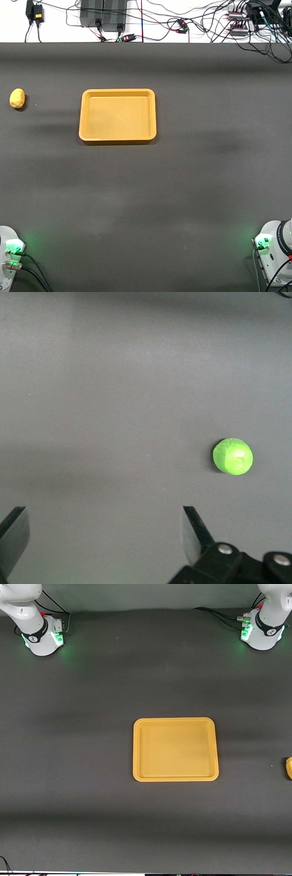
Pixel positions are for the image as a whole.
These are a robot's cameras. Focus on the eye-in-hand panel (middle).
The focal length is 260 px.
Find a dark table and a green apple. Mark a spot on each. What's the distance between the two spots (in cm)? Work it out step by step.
Dark table: at (67, 396), depth ≈ 56.1 cm
Green apple: at (231, 457), depth ≈ 50.6 cm
Gap across the image ≈ 35.4 cm
Depth gap = 56.1 − 50.6 = 5.5 cm
Straight-line distance = √(gap across the image² + depth gap²) = √(35.4² + 5.5²) = 35.8 cm
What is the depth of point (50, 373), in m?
0.555
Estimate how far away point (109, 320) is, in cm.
53.7
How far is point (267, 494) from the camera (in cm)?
58.7
